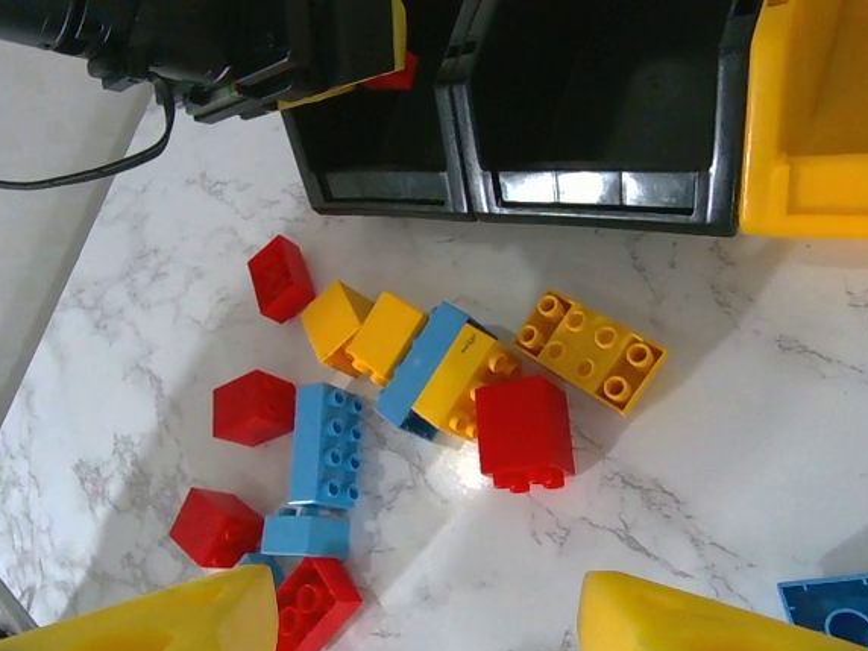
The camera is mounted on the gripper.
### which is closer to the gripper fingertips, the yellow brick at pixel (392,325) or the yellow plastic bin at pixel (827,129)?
the yellow brick

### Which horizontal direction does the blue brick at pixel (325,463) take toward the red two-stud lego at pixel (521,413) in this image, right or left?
right

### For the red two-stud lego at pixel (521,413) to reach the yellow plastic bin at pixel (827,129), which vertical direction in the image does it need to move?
up

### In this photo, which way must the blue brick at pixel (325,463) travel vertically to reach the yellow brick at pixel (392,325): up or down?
up

